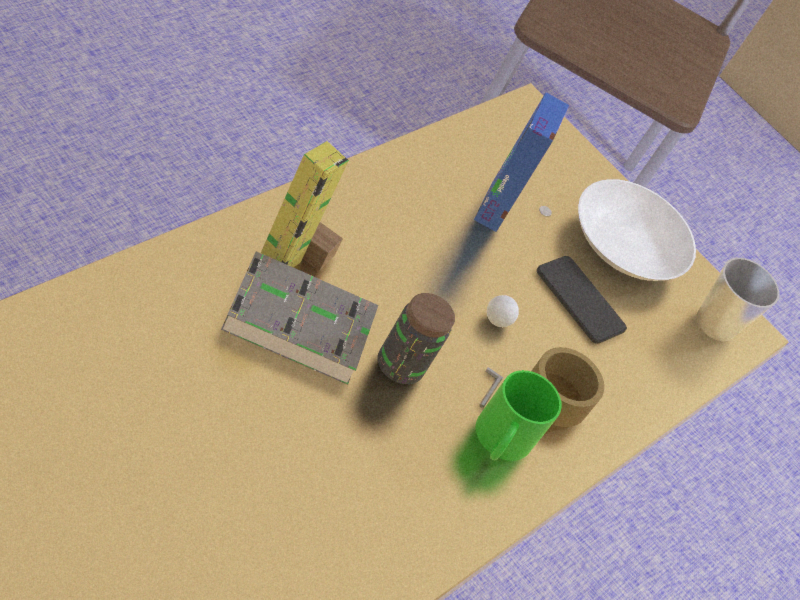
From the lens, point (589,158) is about 218 centimeters away.
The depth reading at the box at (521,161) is 190 centimeters.
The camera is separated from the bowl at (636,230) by 210 centimeters.
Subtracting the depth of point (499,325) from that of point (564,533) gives 88 centimeters.
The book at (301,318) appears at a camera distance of 173 centimeters.
